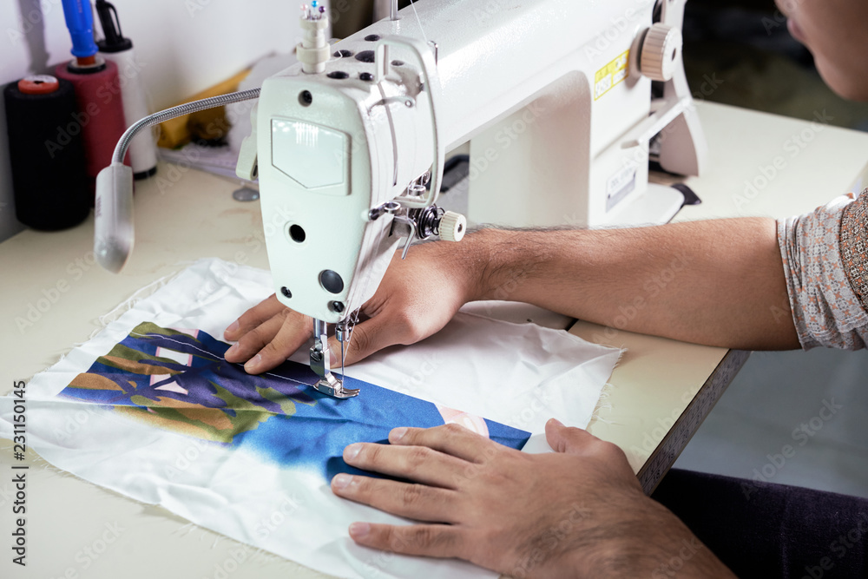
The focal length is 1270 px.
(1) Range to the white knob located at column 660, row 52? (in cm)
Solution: 108.2 centimeters.
